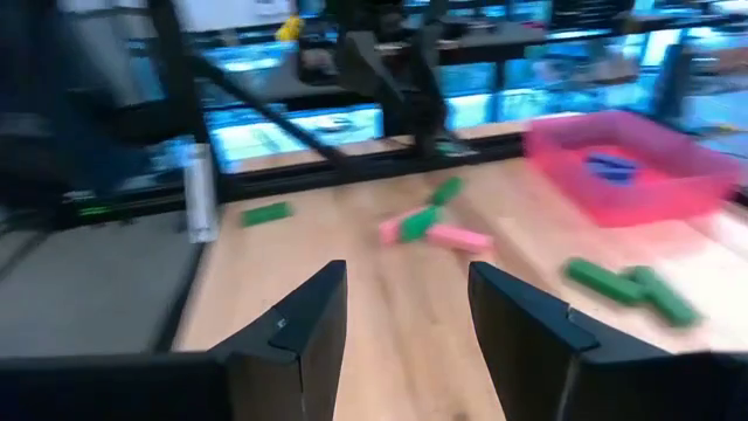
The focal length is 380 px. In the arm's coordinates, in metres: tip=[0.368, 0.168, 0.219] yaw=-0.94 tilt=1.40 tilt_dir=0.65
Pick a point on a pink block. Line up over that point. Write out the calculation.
Pink block: pixel (445, 235)
Where the gripper would land: below the picture
Error right in the picture ≈ 0.046 m
Error up in the picture ≈ 0.319 m
Picture right, in the arm's axes = (cos(yaw), sin(yaw)) = (cos(-0.94), sin(-0.94)) = (0.590, -0.808)
Picture up, in the arm's axes = (-sin(yaw), cos(yaw)) = (0.808, 0.590)
Move = error right · picture right + error up · picture up = 0.046 · (0.590, -0.808) + 0.319 · (0.808, 0.590) = (0.285, 0.151) m
Target = tip + move = (0.368, 0.168) + (0.285, 0.151) = (0.653, 0.319) m
Distance to move = √(0.285² + 0.151²) = 0.323 m
Lined up to begin with (within 0.02 m)? 0.323 ≥ 0.02, so no
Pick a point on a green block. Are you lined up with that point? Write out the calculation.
Green block: pixel (622, 290)
Where the gripper would land: below the picture
Error right in the picture ≈ 0.209 m
Error up in the picture ≈ 0.206 m
Picture right, in the arm's axes = (cos(yaw), sin(yaw)) = (cos(-0.94), sin(-0.94)) = (0.590, -0.808)
Picture up, in the arm's axes = (-sin(yaw), cos(yaw)) = (0.808, 0.590)
Move = error right · picture right + error up · picture up = 0.209 · (0.590, -0.808) + 0.206 · (0.808, 0.590) = (0.290, -0.047) m
Target = tip + move = (0.368, 0.168) + (0.290, -0.047) = (0.658, 0.121) m
Distance to move = √(0.290² + (-0.047)²) = 0.294 m
Lined up (within 0.02 m)? 0.294 ≥ 0.02, so no
